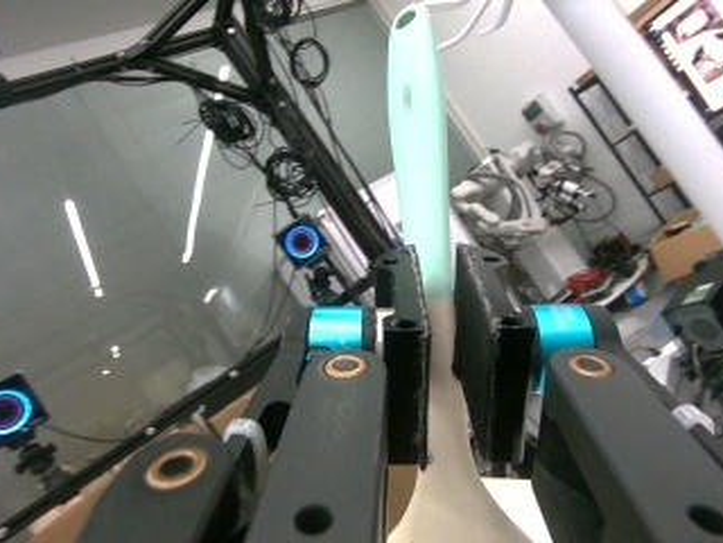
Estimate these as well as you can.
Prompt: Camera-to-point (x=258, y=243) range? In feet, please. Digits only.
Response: 8.5

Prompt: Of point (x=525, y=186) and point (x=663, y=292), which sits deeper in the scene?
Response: point (x=525, y=186)

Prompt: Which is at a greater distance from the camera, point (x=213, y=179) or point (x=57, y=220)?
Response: point (x=213, y=179)

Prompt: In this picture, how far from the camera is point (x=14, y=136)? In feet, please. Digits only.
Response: 7.1

